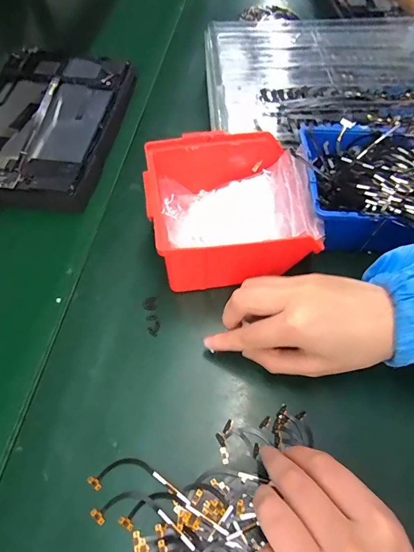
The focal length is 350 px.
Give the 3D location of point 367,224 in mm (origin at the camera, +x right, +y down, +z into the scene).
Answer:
(131, -40, 284)

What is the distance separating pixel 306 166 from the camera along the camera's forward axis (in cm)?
31.2

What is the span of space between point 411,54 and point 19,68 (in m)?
0.470

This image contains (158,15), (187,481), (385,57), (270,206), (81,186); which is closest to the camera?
(187,481)

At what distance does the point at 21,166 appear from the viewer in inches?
14.88

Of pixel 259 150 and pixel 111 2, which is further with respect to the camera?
pixel 111 2

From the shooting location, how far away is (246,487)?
0.220m

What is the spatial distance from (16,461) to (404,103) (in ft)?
1.578

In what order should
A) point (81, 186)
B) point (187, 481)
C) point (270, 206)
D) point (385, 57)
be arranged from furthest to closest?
point (385, 57) → point (81, 186) → point (270, 206) → point (187, 481)

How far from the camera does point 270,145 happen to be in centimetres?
34.1

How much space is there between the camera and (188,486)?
0.737ft

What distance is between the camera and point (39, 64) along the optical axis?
48.1 centimetres

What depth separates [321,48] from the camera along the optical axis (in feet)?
1.476

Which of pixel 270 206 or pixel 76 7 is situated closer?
pixel 270 206

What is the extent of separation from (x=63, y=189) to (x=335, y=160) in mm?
263

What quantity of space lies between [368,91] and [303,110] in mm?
79

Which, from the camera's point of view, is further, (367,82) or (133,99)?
(133,99)

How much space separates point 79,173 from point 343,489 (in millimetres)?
355

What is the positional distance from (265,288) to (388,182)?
159mm

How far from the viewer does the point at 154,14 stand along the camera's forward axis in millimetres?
1249

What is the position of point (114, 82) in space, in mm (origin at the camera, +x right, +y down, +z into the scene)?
(-109, -228, 456)

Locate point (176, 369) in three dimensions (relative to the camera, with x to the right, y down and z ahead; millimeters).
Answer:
(-25, 81, 291)

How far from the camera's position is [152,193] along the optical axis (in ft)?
0.965
